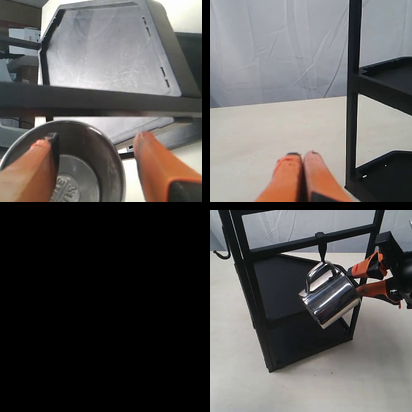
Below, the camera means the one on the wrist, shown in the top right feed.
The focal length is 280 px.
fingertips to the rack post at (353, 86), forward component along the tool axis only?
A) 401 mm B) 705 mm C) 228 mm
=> C
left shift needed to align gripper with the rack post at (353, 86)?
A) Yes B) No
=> B
